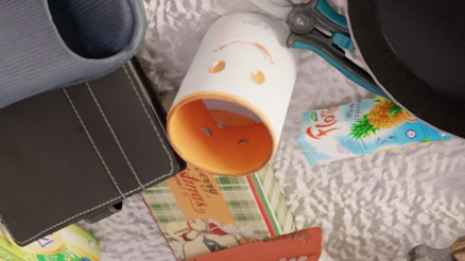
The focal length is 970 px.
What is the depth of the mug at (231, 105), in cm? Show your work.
Opposite edges: (261, 14), (208, 172)
True size ≈ 12.8 cm
Apparent size = √((261 - 208)² + (172 - 14)²) = 167 px
Depth = focal length × true size / apparent size = 970 × 12.8 / 167 = 74.3 cm
